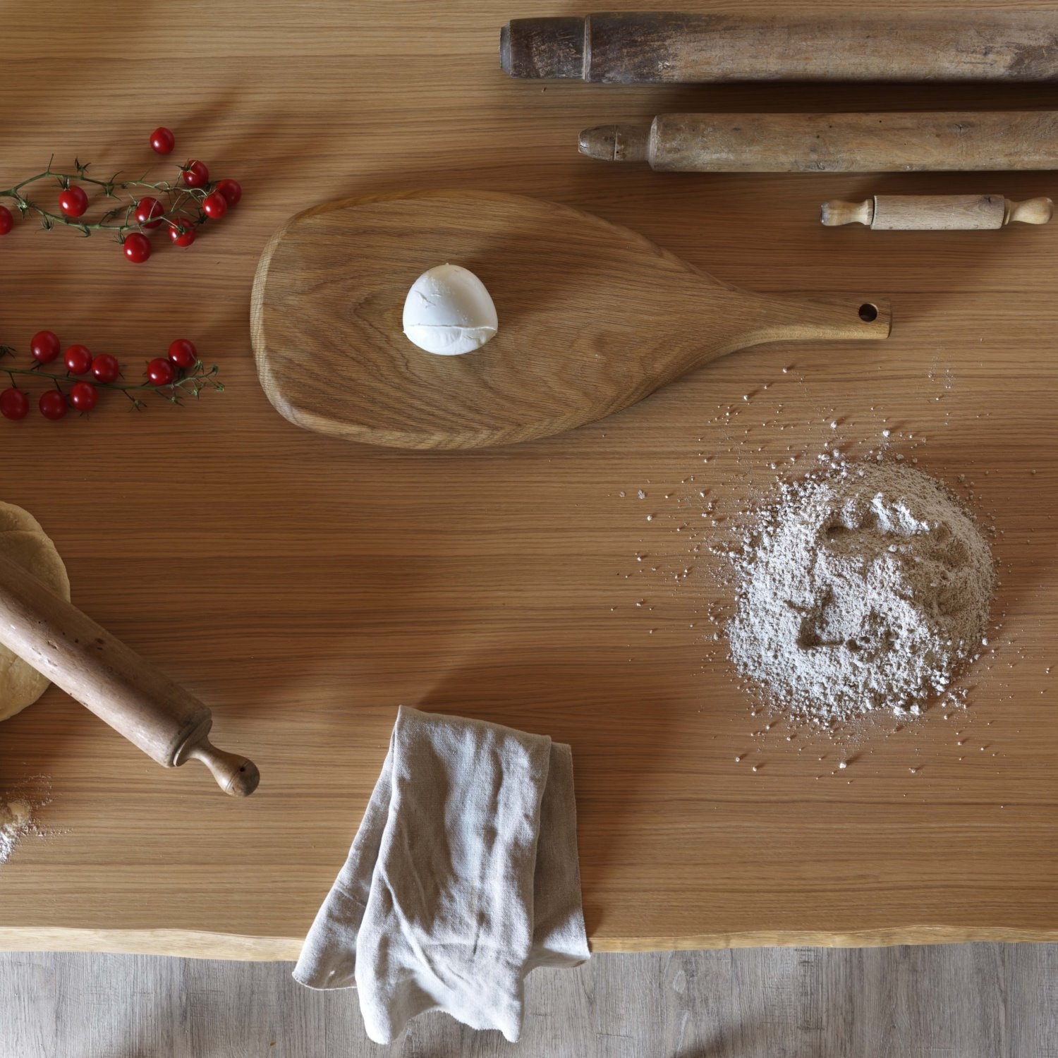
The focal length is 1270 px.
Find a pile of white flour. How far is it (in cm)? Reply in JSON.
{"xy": [861, 594], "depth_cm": 101.6}
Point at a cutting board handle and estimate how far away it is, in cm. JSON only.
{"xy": [820, 319], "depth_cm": 104.7}
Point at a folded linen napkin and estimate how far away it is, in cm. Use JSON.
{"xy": [453, 877], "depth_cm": 101.4}
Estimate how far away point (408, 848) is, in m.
1.004
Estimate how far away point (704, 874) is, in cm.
103.9
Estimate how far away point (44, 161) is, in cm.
107.5
